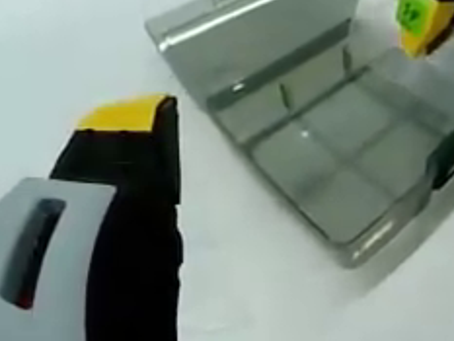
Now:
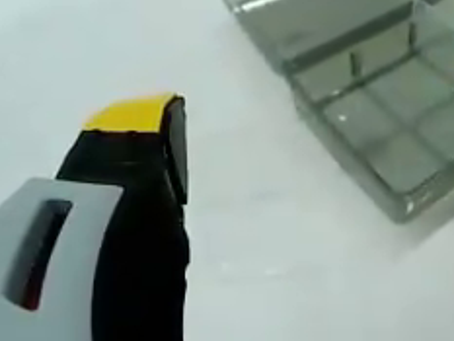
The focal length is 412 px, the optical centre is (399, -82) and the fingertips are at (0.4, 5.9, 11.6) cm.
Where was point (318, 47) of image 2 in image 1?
[246, 79]
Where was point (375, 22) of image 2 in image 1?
[307, 46]
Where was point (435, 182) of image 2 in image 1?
[381, 224]
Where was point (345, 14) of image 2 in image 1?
[275, 40]
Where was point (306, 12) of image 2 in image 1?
[234, 41]
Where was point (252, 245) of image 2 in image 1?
[191, 299]
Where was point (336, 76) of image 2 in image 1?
[266, 111]
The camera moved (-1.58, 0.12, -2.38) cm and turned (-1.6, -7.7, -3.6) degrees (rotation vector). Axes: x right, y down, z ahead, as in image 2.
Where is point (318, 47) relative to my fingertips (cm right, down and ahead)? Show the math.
Same point in image 1: (246, 79)
Lens distortion: too large to triangulate
Estimated depth: about 25.0 cm
Right of the camera: about -5.2 cm
Down from the camera: about 8.2 cm
From the fingertips = (right, down, depth) - fingertips = (-5.2, 8.2, 25.0) - (0.4, 5.9, 11.6) = (-5.6, 2.3, 13.4) cm
Between the fingers? no
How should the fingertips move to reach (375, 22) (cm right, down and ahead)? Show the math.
Same point in image 1: (307, 46)
Lens distortion: too large to triangulate
Estimated depth: about 27.4 cm
Right of the camera: about -1.7 cm
Down from the camera: about 7.1 cm
From the fingertips = (right, down, depth) - fingertips = (-1.7, 7.1, 27.4) - (0.4, 5.9, 11.6) = (-2.1, 1.2, 15.8) cm
Between the fingers? no
